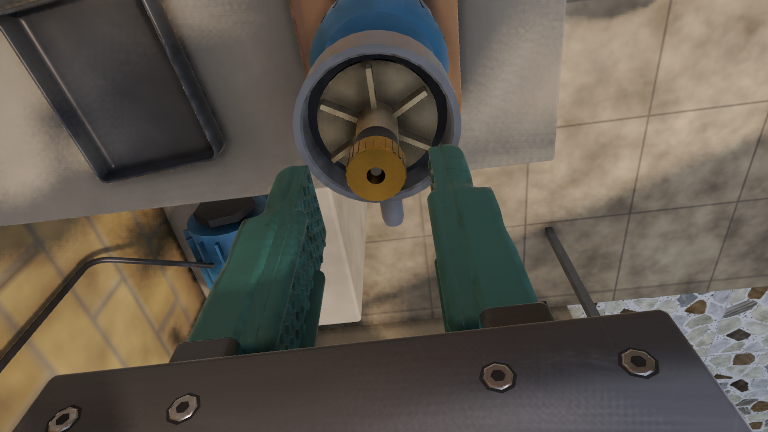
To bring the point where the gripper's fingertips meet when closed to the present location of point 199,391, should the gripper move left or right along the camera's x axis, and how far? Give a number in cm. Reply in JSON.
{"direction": "left", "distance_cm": 2.3}

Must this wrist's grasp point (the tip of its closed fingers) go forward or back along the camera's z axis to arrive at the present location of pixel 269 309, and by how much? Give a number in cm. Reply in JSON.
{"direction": "back", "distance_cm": 6.1}

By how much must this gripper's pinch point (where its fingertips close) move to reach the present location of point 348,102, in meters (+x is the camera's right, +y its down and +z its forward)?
(-0.012, -0.042, 0.046)

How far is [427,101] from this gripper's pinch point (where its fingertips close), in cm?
6.6

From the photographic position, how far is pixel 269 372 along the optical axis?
6.6 centimetres

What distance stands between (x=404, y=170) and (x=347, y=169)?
2.0cm

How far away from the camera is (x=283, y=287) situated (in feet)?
0.325

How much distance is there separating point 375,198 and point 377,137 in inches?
0.87

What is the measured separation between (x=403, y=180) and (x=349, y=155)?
0.022 metres

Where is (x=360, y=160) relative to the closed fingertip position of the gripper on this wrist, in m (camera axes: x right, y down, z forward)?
(-0.005, -0.011, 0.005)

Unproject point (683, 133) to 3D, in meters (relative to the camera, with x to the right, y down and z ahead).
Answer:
(0.780, -0.215, 1.182)

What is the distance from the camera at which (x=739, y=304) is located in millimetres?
1519

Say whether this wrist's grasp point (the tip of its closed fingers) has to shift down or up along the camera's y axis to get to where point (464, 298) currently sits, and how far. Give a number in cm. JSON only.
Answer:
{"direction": "down", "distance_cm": 2.4}

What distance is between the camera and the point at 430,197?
120mm

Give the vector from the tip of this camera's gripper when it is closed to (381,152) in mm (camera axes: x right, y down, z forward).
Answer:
(2, -14, 3)

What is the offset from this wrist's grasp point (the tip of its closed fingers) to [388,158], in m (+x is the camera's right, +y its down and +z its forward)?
(0.005, -0.012, 0.004)

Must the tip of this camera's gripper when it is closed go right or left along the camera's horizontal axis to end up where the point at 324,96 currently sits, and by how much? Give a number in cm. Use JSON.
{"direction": "left", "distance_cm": 2.3}

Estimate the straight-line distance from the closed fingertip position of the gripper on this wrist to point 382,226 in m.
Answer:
1.190

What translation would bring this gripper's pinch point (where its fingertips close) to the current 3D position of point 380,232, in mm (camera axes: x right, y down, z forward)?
(-7, 57, 1201)

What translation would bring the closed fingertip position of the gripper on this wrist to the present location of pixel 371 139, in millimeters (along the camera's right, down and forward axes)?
(-1, -19, 8)
